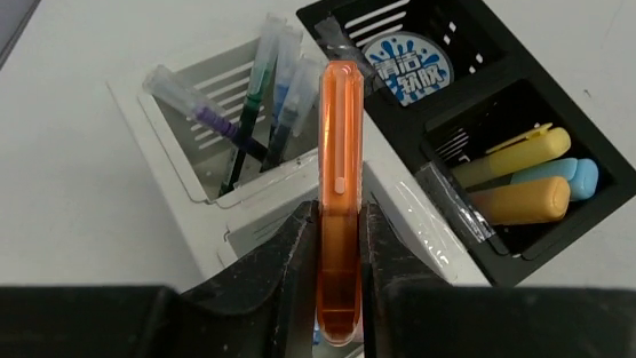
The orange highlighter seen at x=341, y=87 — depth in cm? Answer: 13.9
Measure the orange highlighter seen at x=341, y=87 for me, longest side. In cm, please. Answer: 8.5
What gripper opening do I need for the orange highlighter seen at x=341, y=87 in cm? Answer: 1.2
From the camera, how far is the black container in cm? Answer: 25.3
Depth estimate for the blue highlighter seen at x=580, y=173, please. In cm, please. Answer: 23.3
